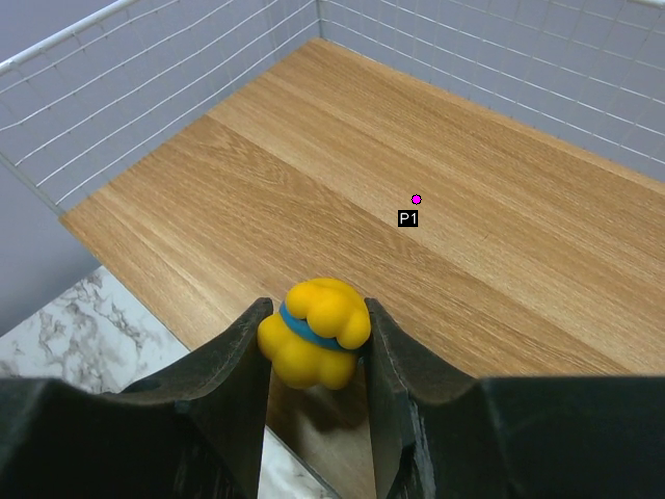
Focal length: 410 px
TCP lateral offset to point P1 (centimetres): 4.4 to the right
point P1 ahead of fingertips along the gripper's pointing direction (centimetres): 5.9
